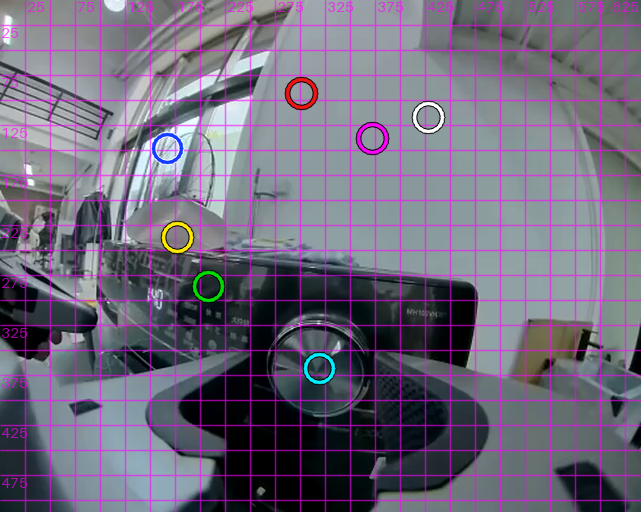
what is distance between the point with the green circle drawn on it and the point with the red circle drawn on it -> The distance is about 135 cm.
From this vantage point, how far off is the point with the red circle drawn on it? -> Close to 98 cm.
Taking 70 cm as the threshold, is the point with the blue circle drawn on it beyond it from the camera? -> Yes
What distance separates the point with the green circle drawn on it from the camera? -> Maybe 14 cm.
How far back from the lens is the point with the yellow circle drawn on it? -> Maybe 26 cm.
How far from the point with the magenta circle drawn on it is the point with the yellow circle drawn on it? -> I'd say 97 cm.
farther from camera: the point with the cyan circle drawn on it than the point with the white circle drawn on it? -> No
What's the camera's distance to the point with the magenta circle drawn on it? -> The point with the magenta circle drawn on it sits about 87 cm away.
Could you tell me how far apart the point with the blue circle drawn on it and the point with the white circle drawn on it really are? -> ~265 cm
